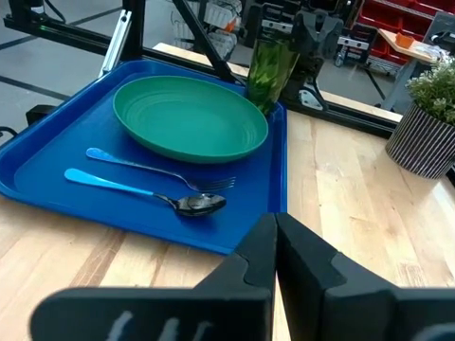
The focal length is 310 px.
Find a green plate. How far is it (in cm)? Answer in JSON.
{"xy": [183, 115], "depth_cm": 53.3}
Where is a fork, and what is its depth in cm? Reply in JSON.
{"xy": [200, 186], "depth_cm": 41.4}
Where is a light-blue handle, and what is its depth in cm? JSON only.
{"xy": [76, 175], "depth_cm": 37.2}
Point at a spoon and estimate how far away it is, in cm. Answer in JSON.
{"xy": [198, 205], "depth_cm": 36.6}
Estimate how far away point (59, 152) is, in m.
0.40
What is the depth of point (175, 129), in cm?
49.5
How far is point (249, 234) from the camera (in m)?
0.09
